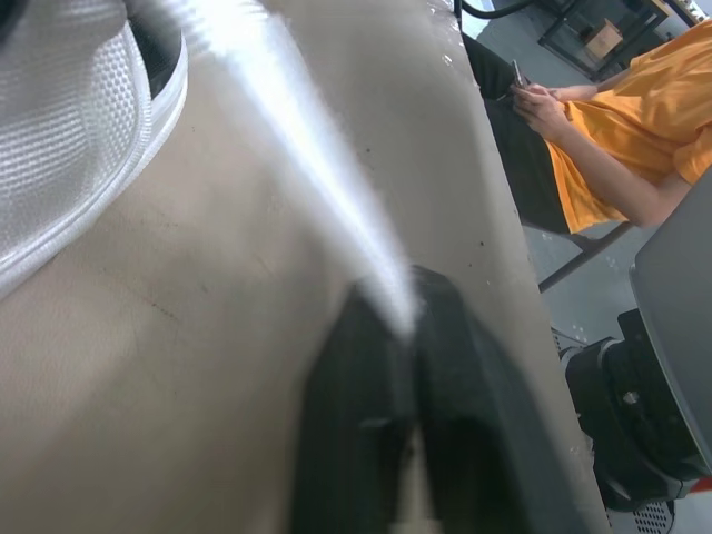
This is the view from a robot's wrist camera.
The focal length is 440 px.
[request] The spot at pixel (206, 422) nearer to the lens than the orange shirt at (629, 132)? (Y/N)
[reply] Y
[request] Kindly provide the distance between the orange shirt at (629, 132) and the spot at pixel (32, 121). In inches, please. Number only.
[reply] 40.3
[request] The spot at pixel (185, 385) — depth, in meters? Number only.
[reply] 0.088
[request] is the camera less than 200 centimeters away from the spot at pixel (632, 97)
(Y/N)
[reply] Y
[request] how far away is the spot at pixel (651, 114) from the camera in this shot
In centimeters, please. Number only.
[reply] 85.9
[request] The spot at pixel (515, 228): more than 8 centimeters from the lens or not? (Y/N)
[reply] Y
